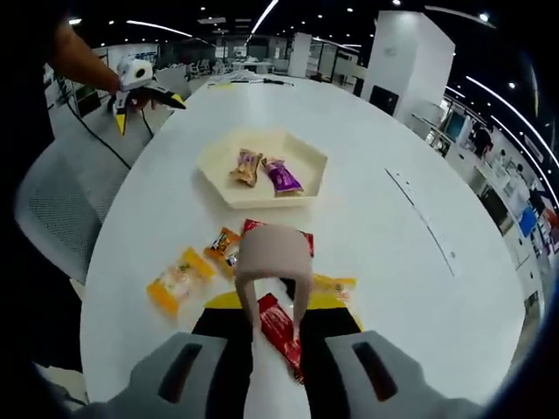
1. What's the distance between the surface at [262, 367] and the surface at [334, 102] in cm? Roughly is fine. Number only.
105
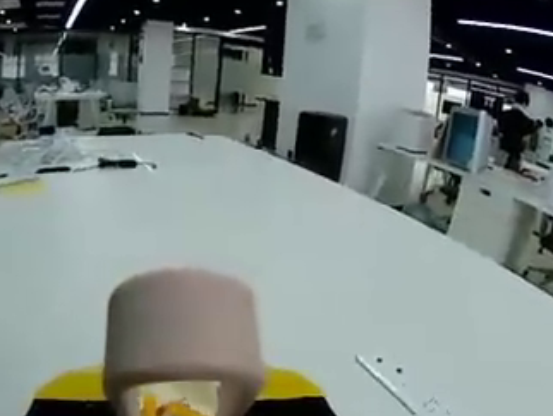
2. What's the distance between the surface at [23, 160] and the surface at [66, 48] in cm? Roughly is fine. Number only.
579
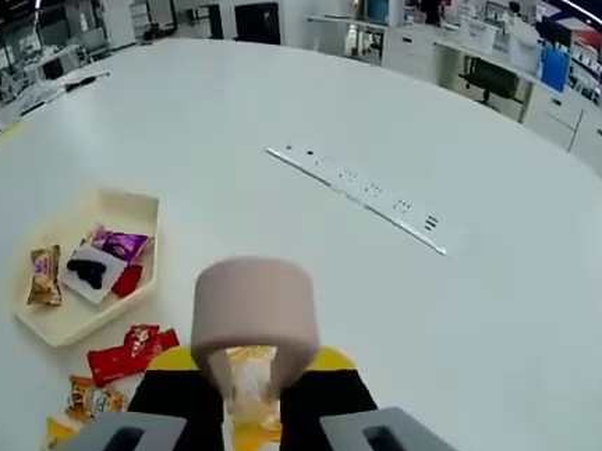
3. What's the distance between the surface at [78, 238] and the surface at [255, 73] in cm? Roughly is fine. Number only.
66
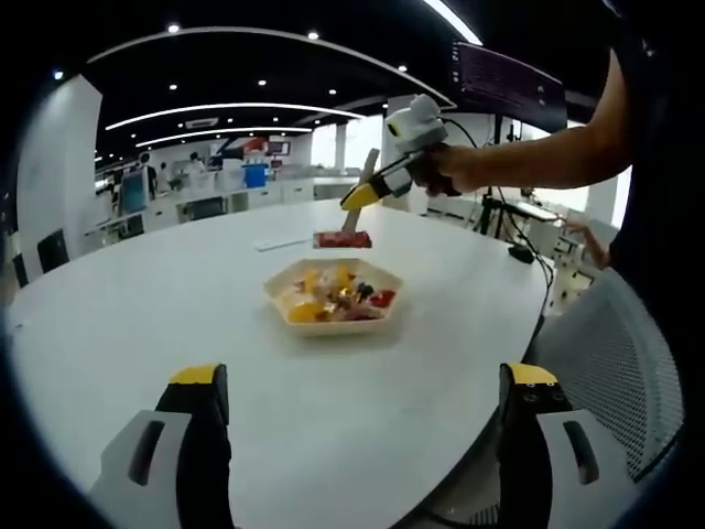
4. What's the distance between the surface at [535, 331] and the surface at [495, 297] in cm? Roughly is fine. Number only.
11
